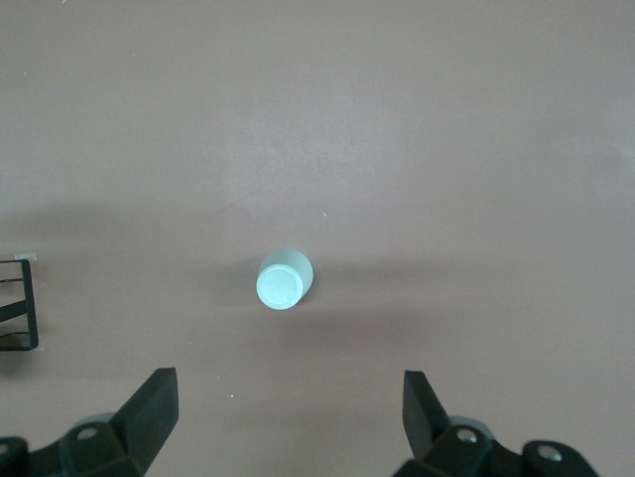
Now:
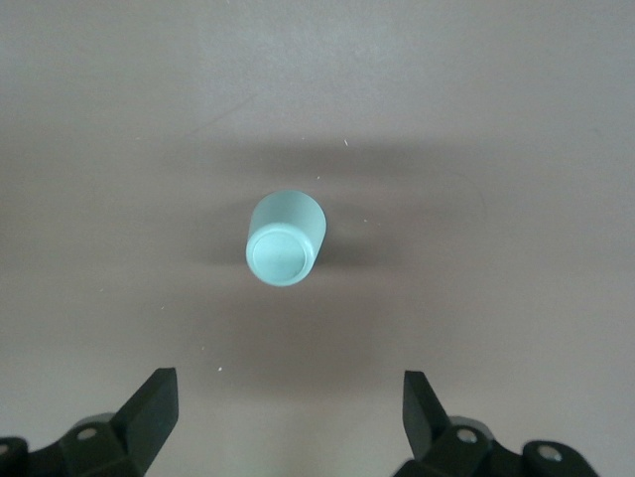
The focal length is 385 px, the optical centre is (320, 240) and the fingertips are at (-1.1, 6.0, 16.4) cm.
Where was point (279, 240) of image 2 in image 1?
[279, 275]
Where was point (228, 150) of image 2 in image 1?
[244, 222]
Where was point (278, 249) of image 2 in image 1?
[278, 281]
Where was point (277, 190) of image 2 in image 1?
[277, 248]
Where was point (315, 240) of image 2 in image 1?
[304, 279]
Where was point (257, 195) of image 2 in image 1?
[264, 253]
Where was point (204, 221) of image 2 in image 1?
[225, 272]
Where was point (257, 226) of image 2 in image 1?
[264, 267]
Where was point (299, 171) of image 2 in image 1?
[293, 235]
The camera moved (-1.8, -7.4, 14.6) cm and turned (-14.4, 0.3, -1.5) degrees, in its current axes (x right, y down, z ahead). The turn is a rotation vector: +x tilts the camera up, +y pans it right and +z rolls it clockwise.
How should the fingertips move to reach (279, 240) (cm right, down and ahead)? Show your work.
In image 1: (279, 275)
Lens distortion: small
Corrected for the turn = (279, 275) rotated by (14.4, -0.3, 1.5) degrees = (277, 176)
Shift in y = 176 - 240 = -64 px
Pixels from centre = 176 - 240 = -64 px
Depth = (focal length * move down - pixels from centre * move ahead) / shift = (385 * (-7.4) - (-64) * 14.6) / (-64) = (-2849 - (-934.4)) / (-64) = -1914.6 / (-64) = 29.9 cm
Right of the camera = (x - centre x) * depth / focal length = (279 - 320) * 29.9 / 385 = -3.2 cm
Down from the camera = (y - centre y) * depth / focal length = (240 - 240) * 29.9 / 385 = 0.0 cm
From the fingertips = (right, down, depth) - fingertips = (-3.2, 0.0, 29.9) - (-1.1, 6.0, 16.4) = (-2.1, -6.0, 13.5) cm
Between the fingers? no
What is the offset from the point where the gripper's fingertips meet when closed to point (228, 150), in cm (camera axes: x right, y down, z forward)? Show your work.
In image 1: (244, 222)
Lens distortion: small
Corrected for the turn = (244, 222) rotated by (14.4, -0.3, 1.5) degrees = (240, 120)
Shift in y = 120 - 150 = -30 px
Pixels from centre = 120 - 240 = -120 px
Depth = (focal length * move down - pixels from centre * move ahead) / shift = (385 * (-7.4) - (-120) * 14.6) / (-30) = (-2849 - (-1752)) / (-30) = -1097 / (-30) = 36.6 cm
Right of the camera = (x - centre x) * depth / focal length = (228 - 320) * 36.6 / 385 = -8.7 cm
Down from the camera = (y - centre y) * depth / focal length = (150 - 240) * 36.6 / 385 = -8.6 cm
From the fingertips = (right, down, depth) - fingertips = (-8.7, -8.6, 36.6) - (-1.1, 6.0, 16.4) = (-7.6, -14.6, 20.2) cm
Between the fingers? no
